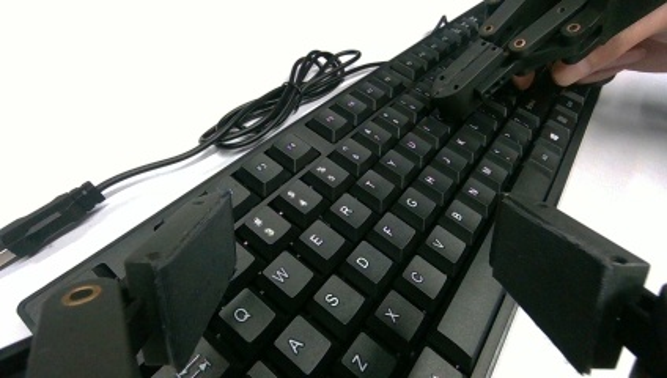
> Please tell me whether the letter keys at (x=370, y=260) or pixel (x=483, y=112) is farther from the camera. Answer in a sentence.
I think pixel (x=483, y=112).
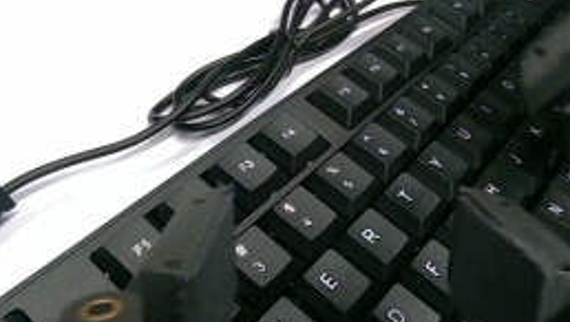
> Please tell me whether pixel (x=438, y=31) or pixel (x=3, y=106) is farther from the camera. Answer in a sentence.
I think pixel (x=438, y=31).
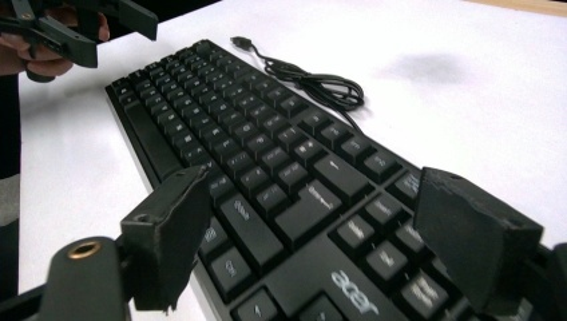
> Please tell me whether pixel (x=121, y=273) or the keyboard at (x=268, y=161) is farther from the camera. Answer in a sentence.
I think the keyboard at (x=268, y=161).
